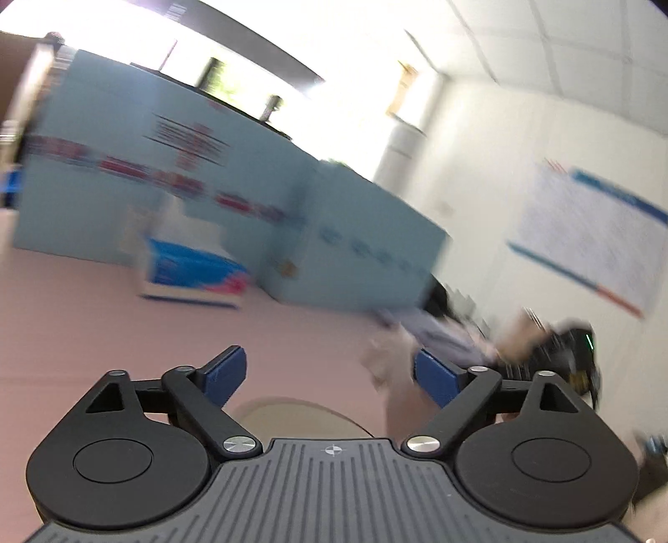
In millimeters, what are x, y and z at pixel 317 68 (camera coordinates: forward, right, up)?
(2537, -153, 2053)

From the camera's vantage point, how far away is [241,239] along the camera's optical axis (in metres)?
0.53

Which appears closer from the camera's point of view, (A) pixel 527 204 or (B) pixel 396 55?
(A) pixel 527 204

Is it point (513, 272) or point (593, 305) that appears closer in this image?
point (593, 305)

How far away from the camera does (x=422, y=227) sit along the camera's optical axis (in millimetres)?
738

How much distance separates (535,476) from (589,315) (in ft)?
7.10

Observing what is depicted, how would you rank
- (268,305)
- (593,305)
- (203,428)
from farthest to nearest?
(593,305), (268,305), (203,428)

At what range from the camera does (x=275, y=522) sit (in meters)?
0.04

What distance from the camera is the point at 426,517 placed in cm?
3.9

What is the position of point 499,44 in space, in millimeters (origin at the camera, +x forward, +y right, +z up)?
(1678, 1317, 1872)

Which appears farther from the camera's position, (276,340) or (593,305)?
(593,305)

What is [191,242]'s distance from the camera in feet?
1.36

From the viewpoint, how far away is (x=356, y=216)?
598 mm

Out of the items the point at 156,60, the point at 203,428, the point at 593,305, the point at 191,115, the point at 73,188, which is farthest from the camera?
the point at 156,60

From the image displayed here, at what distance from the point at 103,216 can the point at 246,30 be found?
9.304 ft

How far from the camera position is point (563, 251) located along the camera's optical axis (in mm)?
1673

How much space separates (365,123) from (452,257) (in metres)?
1.68

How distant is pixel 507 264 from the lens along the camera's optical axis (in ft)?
6.35

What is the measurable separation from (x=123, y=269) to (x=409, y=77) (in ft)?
10.66

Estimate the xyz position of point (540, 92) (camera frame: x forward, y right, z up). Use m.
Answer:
(1.870, 1.780, 1.607)

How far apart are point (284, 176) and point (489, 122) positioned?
2.43m

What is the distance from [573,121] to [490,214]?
44.50 inches

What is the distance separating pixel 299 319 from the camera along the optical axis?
52.8 centimetres
